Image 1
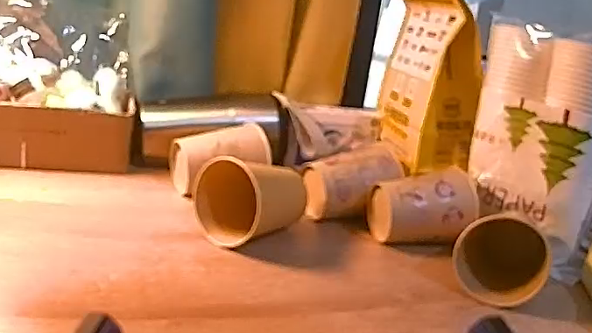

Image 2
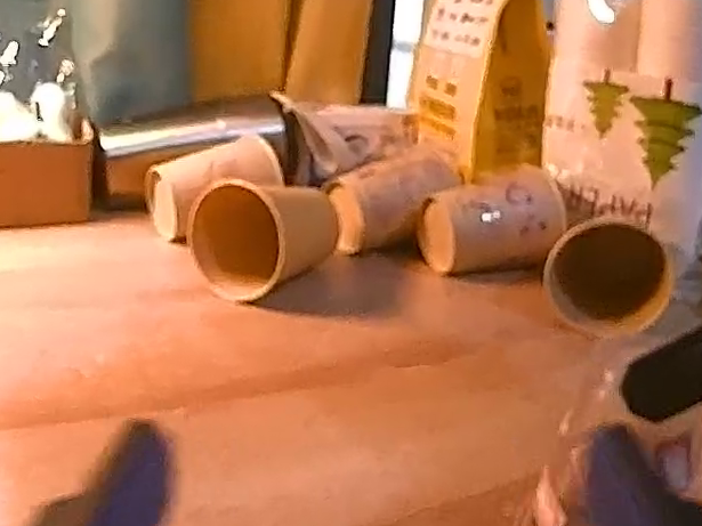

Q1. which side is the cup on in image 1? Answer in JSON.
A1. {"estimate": "right"}

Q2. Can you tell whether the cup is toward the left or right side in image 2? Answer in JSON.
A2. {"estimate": "right"}

